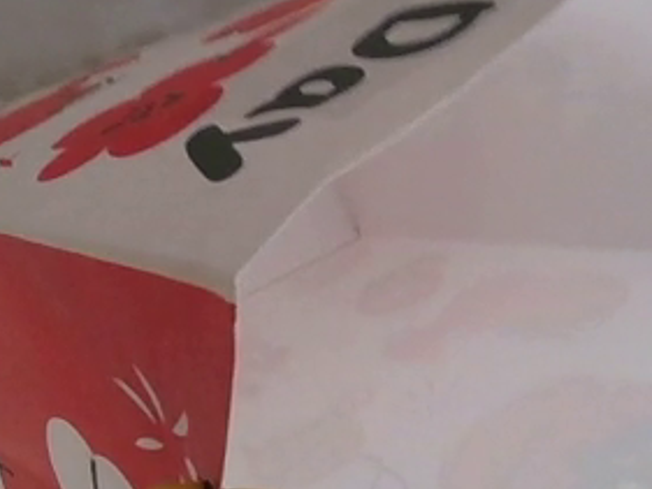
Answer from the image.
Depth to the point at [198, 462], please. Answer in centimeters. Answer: 9.7 centimeters
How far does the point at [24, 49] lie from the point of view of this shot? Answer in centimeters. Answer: 33.4 centimeters
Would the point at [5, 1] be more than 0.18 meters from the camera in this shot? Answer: yes
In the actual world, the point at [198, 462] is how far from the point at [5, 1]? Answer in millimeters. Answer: 279 millimeters
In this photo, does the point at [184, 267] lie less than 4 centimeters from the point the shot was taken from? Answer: no
